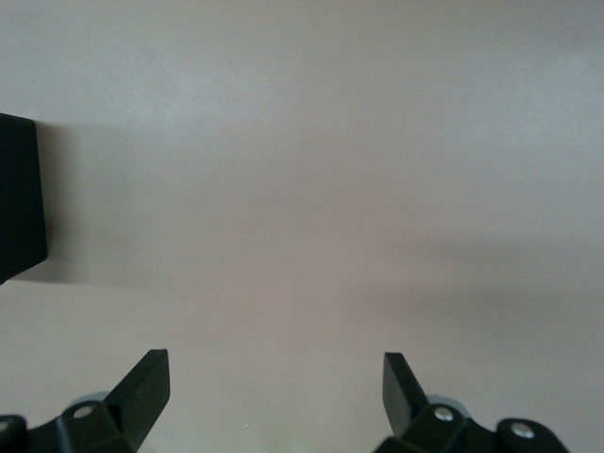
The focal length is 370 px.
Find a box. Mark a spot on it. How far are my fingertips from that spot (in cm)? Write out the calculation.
Where the fingertips would meet: pixel (280, 360), depth ~ 16.4 cm
Box: pixel (19, 198), depth ~ 52.7 cm
Forward = object depth - fingertip depth = 52.7 - 16.4 = 36.3 cm
Right of the fingertips ~ -40.5 cm
Down from the fingertips ~ -10.3 cm
Straight-line distance = sqrt(forward**2 + right**2 + down**2) = sqrt(36.3**2 + (-40.5)**2 + (-10.3)**2) = 55.4 cm
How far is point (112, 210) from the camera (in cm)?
57.1
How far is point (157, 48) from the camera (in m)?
0.52
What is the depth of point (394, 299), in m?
0.57
